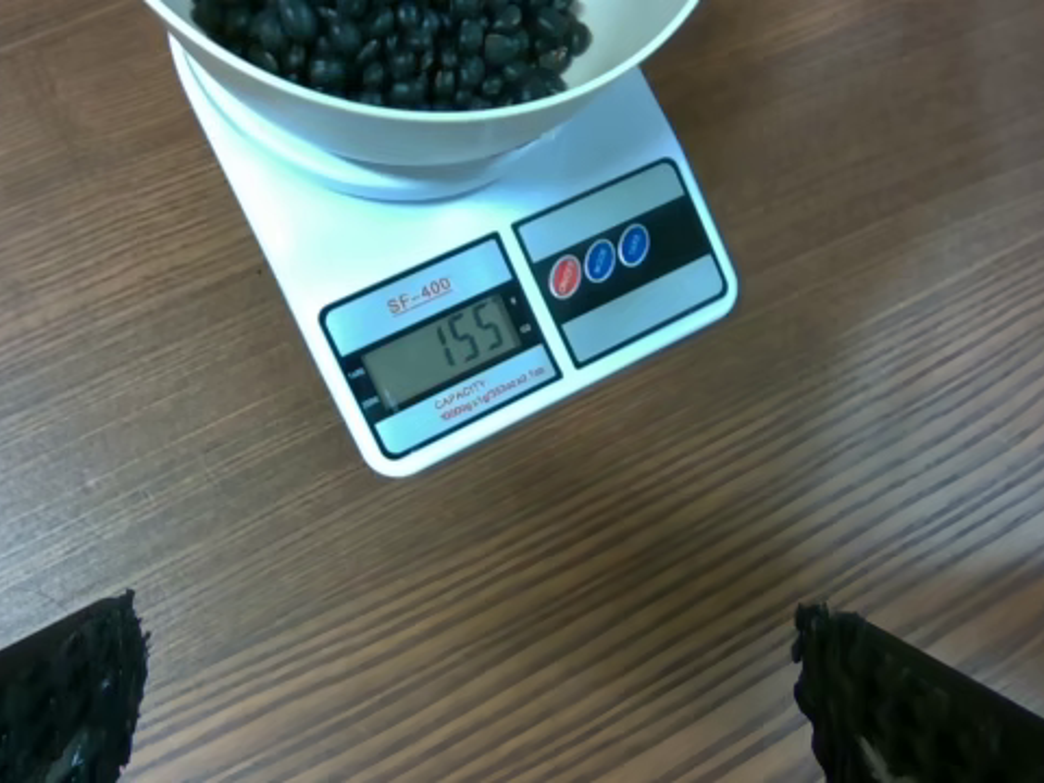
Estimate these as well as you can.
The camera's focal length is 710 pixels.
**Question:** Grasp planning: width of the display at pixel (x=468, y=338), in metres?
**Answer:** 0.020 metres

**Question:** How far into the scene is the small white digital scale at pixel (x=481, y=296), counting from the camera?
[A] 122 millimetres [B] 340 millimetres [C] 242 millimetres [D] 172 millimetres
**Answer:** C

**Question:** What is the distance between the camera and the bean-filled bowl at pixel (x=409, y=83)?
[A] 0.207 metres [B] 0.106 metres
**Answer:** A

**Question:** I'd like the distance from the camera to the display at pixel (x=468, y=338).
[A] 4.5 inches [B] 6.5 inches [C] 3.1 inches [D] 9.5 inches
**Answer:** D

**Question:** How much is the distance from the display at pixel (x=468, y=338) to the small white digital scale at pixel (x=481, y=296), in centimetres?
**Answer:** 1.5 centimetres

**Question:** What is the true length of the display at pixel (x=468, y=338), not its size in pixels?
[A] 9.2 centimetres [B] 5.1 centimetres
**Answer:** B

